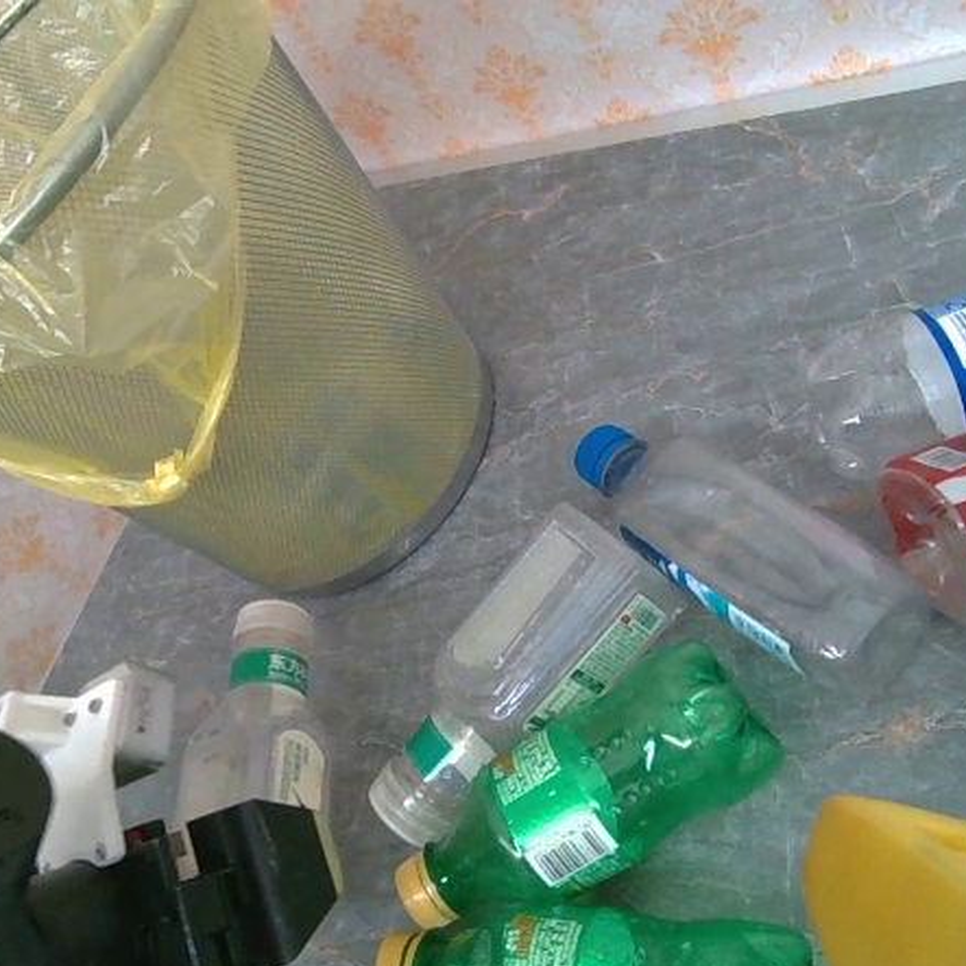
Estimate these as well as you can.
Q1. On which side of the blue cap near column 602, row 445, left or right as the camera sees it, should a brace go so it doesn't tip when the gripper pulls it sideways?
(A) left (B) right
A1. A

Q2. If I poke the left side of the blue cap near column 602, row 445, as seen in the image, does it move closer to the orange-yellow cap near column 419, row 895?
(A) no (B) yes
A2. A

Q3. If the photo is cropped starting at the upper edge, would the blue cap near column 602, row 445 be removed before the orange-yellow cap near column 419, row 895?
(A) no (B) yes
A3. B

